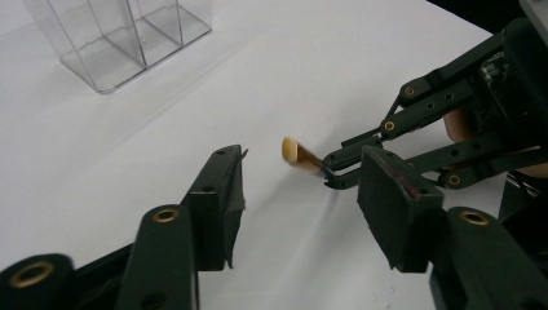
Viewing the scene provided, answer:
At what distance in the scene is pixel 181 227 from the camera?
6.7 cm

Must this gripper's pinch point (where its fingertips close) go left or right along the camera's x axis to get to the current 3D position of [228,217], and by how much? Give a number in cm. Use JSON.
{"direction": "left", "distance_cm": 2.3}

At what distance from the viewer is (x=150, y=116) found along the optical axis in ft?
0.74

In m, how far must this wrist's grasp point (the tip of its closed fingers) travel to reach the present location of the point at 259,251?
0.10

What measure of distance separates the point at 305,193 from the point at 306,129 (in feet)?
0.20

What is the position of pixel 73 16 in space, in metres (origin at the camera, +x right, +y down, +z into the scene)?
(-0.123, -0.085, 0.170)

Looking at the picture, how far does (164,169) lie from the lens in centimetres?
20.6

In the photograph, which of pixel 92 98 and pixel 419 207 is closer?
pixel 419 207

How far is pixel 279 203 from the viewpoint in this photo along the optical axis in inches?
8.22

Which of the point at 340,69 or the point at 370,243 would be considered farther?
the point at 340,69

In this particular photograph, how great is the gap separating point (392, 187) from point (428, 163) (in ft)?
0.30

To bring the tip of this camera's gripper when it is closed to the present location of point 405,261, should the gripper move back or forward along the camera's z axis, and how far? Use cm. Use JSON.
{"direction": "back", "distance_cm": 4.0}

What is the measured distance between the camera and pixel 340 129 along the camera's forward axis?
25.4 centimetres

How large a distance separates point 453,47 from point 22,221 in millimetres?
457

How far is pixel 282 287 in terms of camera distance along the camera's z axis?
18.0cm

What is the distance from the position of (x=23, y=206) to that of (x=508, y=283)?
23.8 cm

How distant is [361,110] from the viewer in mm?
271

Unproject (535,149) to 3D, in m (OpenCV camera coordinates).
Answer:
(0.130, -0.003, 0.138)

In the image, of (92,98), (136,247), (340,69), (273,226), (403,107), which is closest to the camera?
(136,247)

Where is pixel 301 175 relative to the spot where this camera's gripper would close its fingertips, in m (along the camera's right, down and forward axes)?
(0.012, 0.008, 0.110)

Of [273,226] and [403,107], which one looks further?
[273,226]

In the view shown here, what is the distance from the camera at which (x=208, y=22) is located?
27.5 centimetres

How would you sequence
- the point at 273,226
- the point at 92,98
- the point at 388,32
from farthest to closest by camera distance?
the point at 388,32 → the point at 92,98 → the point at 273,226

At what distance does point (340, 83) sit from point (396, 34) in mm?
129

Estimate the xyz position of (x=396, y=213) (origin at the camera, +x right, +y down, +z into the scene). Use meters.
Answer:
(0.033, 0.016, 0.076)

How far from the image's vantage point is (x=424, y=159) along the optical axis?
0.15 metres

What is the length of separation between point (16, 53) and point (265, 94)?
8.31 inches
